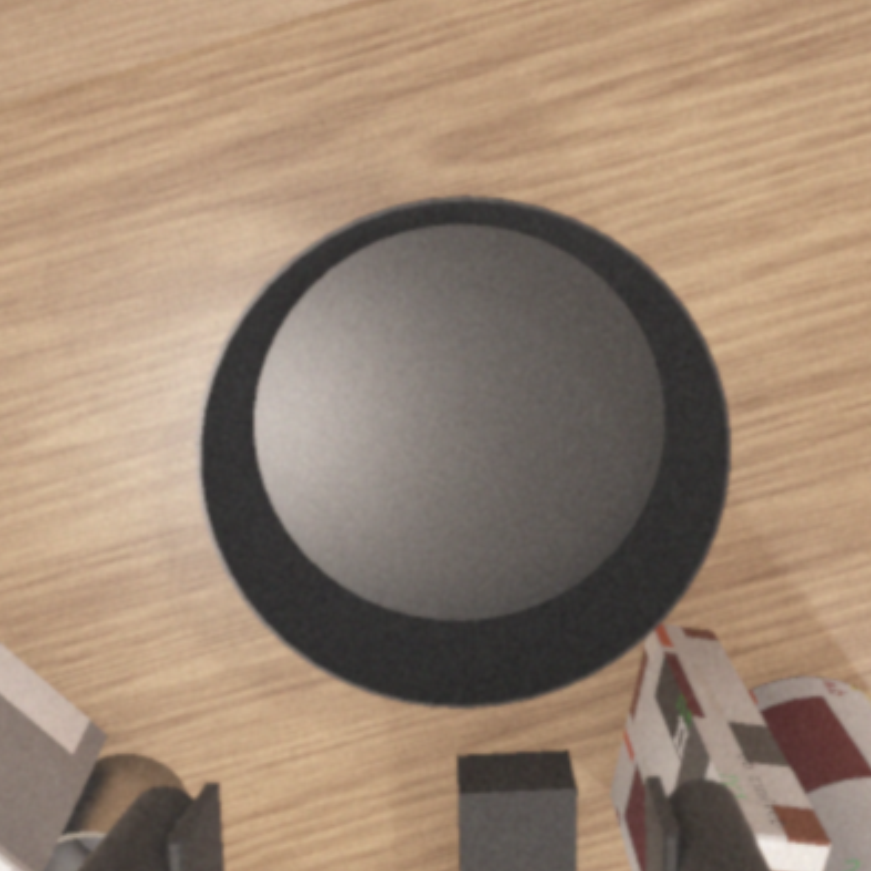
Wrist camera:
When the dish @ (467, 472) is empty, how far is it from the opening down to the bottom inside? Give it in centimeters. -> 3.3 cm
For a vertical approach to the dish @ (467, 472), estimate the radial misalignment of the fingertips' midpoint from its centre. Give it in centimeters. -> 1.1 cm
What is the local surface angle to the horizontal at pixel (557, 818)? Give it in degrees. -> 0°
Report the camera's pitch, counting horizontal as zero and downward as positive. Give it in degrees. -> 74°
